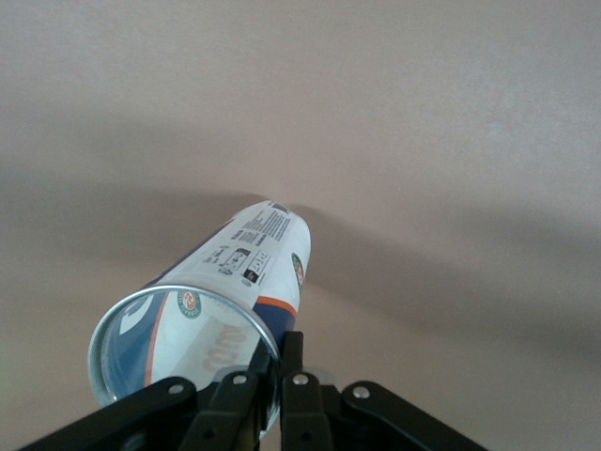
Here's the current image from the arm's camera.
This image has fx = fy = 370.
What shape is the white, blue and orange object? A cylinder
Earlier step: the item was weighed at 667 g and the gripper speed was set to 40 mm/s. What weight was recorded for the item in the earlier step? 667 g
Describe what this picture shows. A white, blue and orange cylindrical can with a metal rim lies on a plain beige surface, with black gripper jaws at its rim.
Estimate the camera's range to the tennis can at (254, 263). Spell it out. seventeen centimetres
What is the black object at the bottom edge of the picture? A gripper
